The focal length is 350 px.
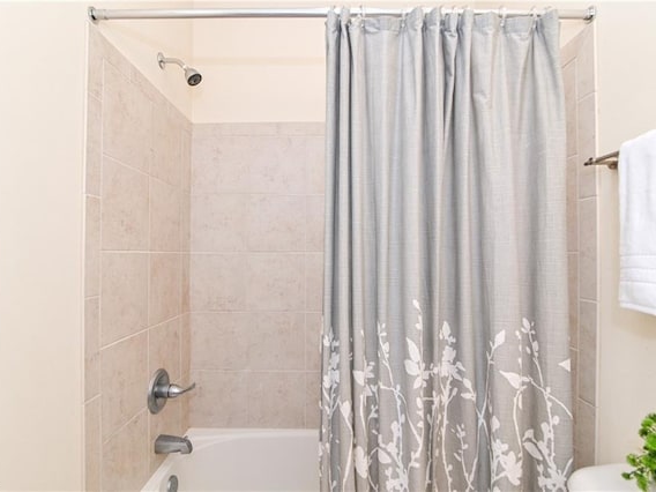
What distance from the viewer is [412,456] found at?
891 mm

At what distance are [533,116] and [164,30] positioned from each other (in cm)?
141

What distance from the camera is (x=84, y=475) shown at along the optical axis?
938 mm

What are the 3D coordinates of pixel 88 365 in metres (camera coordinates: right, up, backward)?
(-0.66, -0.33, -0.95)

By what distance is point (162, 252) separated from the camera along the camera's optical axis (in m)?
1.39

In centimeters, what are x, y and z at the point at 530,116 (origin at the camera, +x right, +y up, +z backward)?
(56, 36, -97)

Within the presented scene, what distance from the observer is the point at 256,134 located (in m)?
1.71

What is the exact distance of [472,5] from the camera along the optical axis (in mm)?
1700

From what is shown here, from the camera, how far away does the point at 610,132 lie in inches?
37.5

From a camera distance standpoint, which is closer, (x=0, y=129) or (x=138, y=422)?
(x=0, y=129)

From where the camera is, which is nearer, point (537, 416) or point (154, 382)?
point (537, 416)

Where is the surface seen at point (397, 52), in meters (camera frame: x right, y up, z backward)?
(0.19, 0.53, -0.96)

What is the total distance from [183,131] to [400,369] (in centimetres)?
139

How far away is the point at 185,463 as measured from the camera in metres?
1.51

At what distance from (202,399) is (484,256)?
1463 mm

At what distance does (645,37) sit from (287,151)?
1.29m

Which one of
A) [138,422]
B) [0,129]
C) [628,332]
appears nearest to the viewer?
[0,129]

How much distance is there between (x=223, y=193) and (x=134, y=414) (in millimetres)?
992

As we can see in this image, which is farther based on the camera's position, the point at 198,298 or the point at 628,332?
the point at 198,298

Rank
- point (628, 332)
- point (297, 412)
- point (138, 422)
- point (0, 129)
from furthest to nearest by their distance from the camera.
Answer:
point (297, 412), point (138, 422), point (628, 332), point (0, 129)

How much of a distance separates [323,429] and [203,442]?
98 cm

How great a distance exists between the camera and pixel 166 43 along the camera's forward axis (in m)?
1.43

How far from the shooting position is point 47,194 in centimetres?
82
